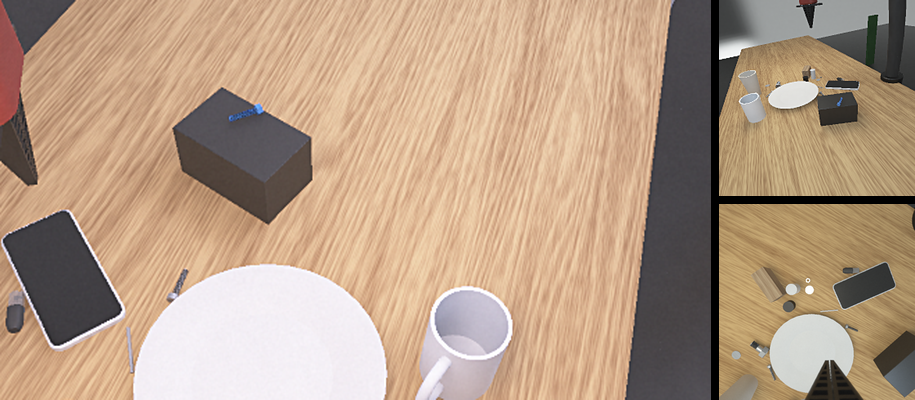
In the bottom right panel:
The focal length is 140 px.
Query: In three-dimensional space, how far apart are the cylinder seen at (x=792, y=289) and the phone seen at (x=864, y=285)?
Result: About 6.7 in.
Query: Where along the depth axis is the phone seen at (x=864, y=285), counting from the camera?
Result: About 13.0 in.
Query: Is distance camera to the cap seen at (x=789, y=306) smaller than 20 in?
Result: Yes.
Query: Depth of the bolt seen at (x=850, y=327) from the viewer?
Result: About 13.7 in.
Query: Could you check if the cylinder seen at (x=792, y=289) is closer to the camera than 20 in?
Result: Yes.
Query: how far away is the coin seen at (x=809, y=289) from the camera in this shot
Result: About 13.6 in.
